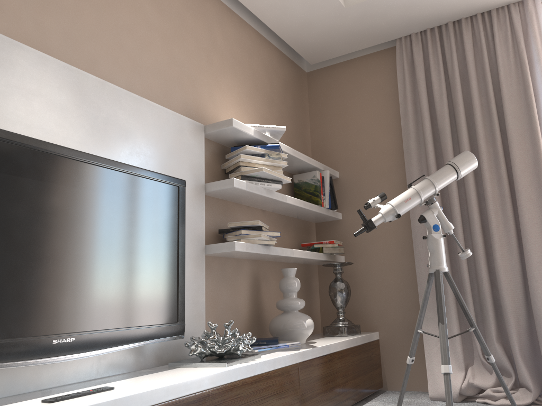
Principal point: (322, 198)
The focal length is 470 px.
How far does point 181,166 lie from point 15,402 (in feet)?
4.04

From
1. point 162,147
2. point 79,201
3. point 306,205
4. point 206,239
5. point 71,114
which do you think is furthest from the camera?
point 306,205

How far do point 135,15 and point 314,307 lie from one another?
7.31 feet

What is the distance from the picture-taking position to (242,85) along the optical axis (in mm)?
2995

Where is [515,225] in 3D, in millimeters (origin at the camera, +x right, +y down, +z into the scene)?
(1172, 165, 2828)

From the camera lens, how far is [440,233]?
2.47 m

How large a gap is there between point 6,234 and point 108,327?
476 mm

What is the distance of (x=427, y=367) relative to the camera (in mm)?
2877

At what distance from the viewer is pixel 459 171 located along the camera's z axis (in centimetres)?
255

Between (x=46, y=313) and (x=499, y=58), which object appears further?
(x=499, y=58)

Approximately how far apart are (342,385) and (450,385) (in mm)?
755

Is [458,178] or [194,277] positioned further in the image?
[458,178]

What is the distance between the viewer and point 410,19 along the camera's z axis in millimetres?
3241

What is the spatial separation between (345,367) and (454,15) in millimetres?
2443

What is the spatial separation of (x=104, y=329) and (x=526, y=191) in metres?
2.37

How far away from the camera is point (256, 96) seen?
313cm

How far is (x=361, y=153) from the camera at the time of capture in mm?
3553

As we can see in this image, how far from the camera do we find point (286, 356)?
2.17 m

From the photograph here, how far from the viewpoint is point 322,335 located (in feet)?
10.4

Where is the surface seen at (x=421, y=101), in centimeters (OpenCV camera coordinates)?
(69, -68, 325)

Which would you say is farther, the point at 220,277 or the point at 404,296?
the point at 404,296

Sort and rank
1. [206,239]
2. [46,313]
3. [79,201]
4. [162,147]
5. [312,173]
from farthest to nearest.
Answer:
1. [312,173]
2. [206,239]
3. [162,147]
4. [79,201]
5. [46,313]

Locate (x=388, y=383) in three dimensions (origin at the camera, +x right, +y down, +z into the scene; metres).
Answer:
(0.45, 1.26, 3.17)
